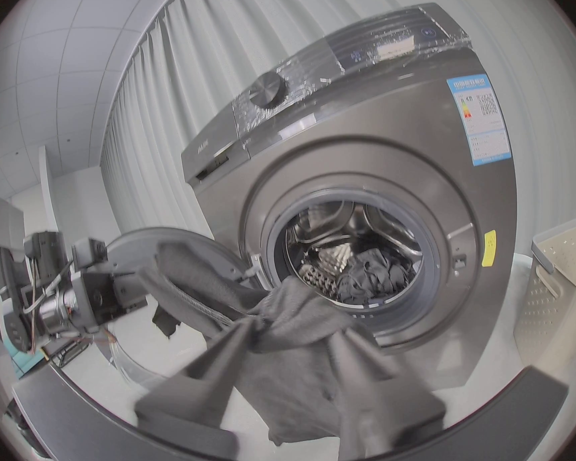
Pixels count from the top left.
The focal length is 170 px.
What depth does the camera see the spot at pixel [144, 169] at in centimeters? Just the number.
141.2
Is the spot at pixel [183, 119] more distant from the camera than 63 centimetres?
yes
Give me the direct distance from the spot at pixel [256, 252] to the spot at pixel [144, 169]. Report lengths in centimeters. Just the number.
185.9
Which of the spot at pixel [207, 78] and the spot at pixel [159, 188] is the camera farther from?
spot at pixel [159, 188]
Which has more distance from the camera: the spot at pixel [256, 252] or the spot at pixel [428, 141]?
spot at pixel [256, 252]
